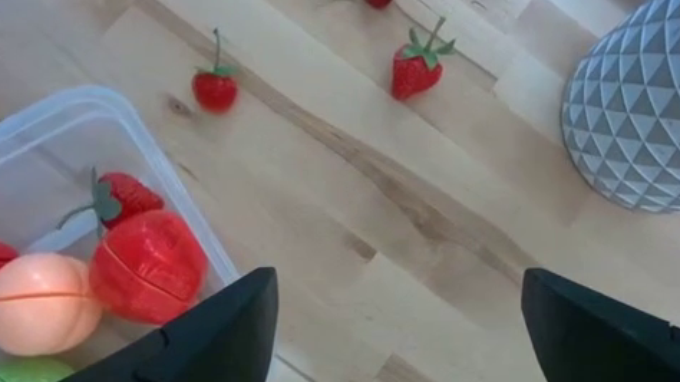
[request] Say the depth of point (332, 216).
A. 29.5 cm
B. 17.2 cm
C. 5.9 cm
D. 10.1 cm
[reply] A
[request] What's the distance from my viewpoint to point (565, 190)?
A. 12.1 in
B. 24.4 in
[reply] A
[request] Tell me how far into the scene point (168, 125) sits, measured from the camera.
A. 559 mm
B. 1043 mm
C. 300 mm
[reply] C
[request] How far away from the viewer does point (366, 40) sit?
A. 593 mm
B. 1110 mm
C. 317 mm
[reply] C
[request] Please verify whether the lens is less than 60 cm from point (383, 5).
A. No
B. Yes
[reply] B
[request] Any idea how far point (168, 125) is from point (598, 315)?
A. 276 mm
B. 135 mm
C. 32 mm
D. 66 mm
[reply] A
